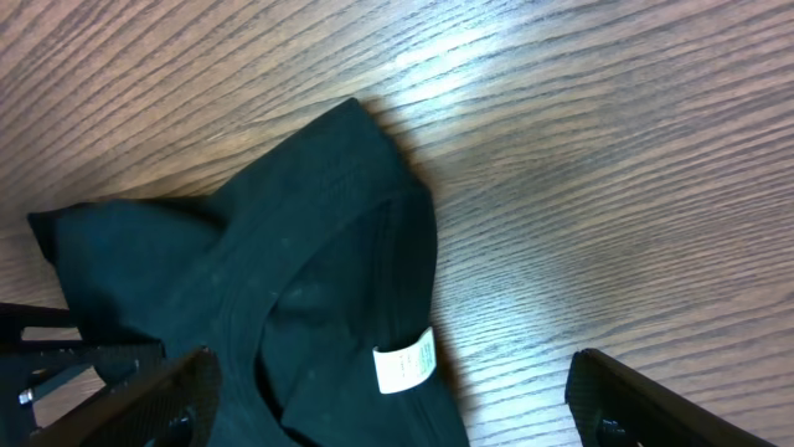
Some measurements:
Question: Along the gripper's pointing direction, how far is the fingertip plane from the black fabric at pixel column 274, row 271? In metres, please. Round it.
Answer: 0.13 m

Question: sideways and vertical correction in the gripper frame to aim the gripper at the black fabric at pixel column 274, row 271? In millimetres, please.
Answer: 71 mm left; 54 mm down

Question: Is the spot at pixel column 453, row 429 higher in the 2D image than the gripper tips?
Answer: no

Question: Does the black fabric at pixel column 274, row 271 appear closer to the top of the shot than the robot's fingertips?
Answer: yes

